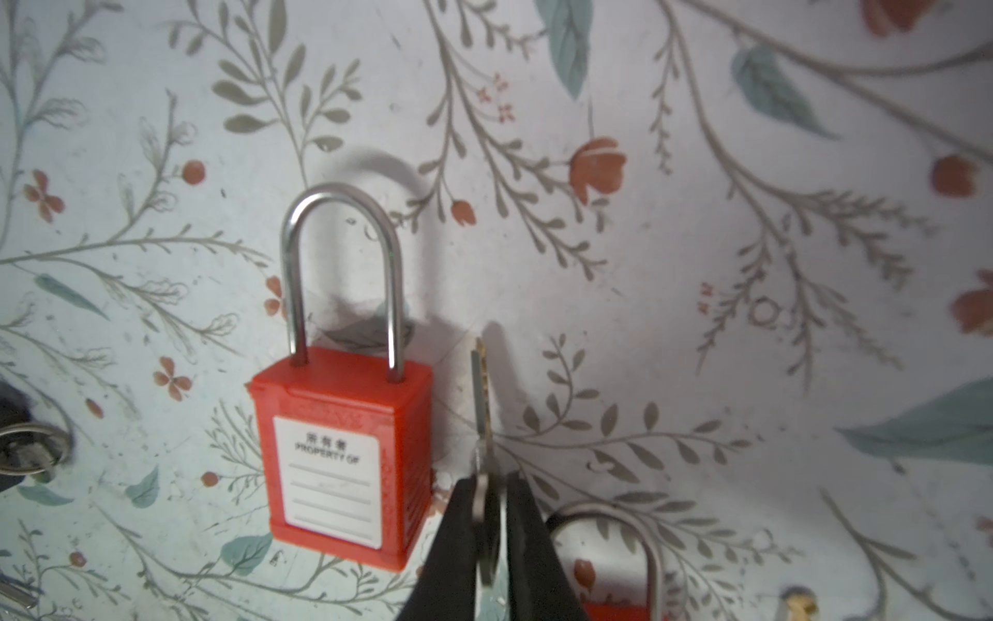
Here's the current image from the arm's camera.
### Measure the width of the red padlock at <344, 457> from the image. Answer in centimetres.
Around 4 centimetres across.

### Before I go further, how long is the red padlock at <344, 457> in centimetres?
I'd guess 9 centimetres.

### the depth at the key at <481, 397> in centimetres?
The depth is 9 centimetres.

